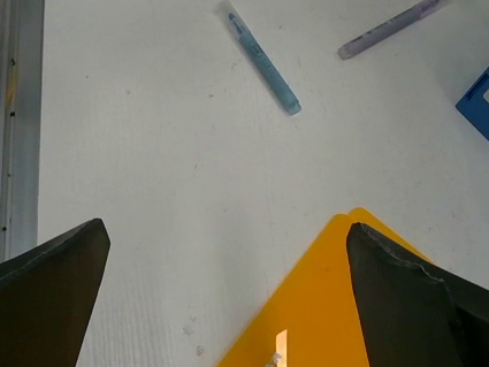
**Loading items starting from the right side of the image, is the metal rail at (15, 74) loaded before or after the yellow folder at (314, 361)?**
after

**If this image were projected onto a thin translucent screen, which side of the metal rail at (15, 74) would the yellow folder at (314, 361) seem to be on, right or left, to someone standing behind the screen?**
left

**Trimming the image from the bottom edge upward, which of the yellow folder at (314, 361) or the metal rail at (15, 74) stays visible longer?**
the metal rail

